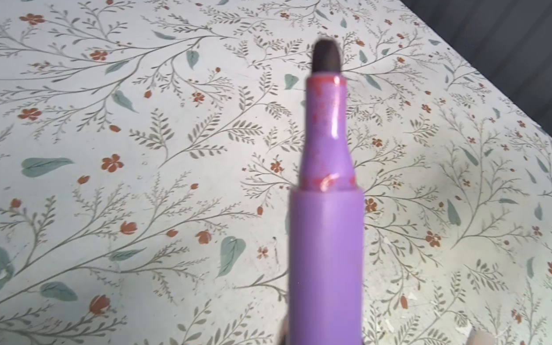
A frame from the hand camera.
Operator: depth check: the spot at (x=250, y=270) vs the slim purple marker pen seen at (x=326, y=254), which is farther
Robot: spot at (x=250, y=270)
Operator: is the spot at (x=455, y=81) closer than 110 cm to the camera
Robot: Yes
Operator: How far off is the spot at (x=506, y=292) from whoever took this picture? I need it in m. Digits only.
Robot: 0.277
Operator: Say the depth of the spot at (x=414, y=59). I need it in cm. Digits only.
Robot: 48.7
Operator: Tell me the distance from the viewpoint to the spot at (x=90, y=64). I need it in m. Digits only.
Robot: 0.336
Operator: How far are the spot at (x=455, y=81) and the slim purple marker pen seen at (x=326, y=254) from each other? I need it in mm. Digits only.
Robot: 549
